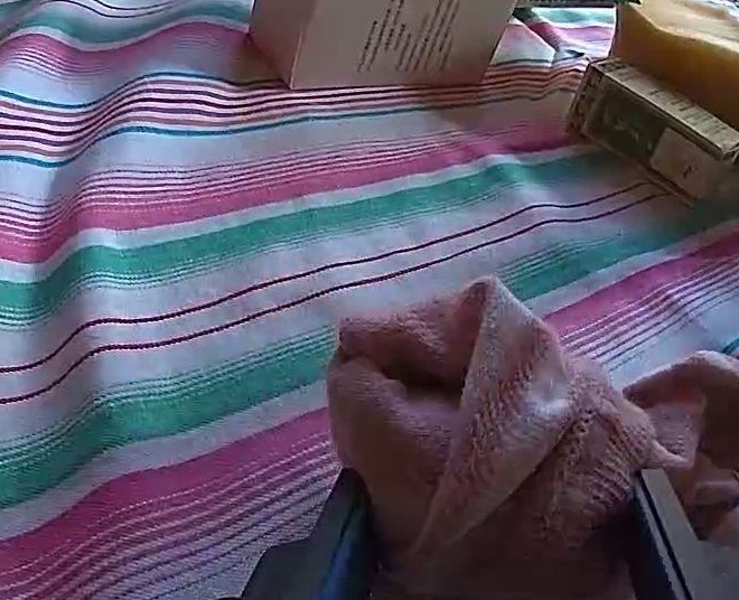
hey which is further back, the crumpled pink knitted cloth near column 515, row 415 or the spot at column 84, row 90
the spot at column 84, row 90

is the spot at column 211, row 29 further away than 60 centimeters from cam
no

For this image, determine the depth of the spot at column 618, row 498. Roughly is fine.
10 centimeters

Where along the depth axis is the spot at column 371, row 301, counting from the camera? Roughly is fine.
18 centimeters

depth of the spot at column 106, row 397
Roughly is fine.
14 centimeters

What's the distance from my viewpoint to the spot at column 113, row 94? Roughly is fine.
22 centimeters

